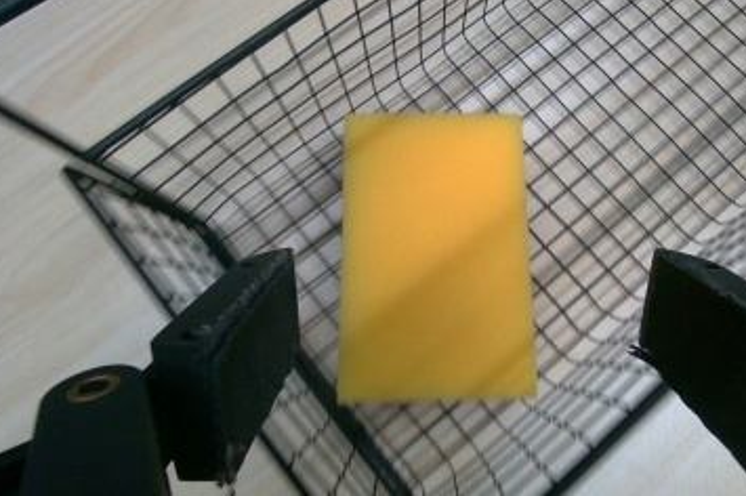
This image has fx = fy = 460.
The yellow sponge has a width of 66 mm.
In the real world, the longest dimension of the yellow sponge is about 103 mm.
